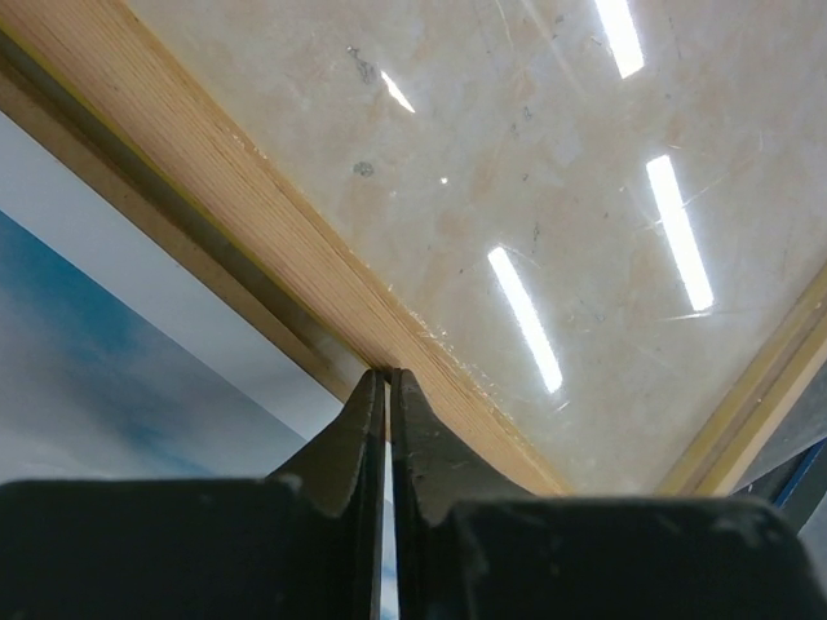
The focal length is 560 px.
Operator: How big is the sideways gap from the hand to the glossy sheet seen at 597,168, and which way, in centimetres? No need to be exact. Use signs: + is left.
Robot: -7
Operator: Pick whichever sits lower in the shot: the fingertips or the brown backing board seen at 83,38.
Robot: the fingertips
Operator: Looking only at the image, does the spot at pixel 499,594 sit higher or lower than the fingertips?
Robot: lower
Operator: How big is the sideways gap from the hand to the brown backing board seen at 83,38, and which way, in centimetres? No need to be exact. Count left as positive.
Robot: 6
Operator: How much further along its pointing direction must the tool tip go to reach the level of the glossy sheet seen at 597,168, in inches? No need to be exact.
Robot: 3
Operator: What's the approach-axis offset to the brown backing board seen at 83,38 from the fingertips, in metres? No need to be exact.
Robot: 0.02
